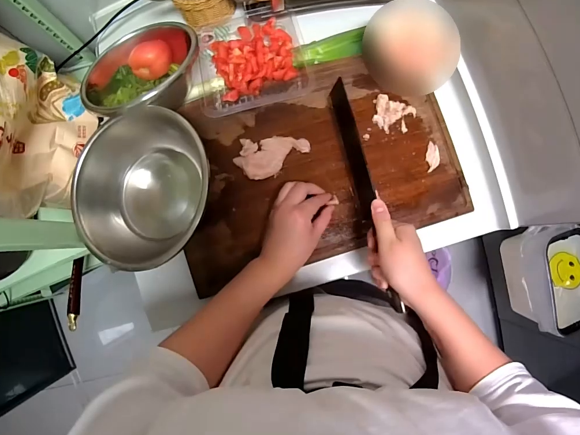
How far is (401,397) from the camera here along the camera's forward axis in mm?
221

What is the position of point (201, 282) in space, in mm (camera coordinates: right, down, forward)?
(-128, 90, 494)

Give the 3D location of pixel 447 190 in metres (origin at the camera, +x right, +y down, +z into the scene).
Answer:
(0.236, -0.045, 0.501)

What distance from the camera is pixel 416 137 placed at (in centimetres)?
51.1

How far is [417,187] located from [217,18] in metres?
0.431

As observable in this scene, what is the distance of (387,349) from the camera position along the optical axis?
1.078 ft

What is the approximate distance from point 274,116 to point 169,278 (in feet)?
0.931

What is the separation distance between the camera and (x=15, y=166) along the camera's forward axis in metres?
0.391

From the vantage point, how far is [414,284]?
367mm

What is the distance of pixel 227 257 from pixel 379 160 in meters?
0.260

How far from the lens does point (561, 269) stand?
69.7 centimetres

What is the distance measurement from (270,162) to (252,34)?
0.225 metres

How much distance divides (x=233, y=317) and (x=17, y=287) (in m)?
0.763

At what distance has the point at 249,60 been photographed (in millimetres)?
500

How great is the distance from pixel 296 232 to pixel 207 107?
0.239 metres

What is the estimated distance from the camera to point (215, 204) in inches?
20.04

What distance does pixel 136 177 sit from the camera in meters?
0.514

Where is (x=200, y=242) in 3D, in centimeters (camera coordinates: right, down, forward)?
(-12.9, 3.4, 50.1)
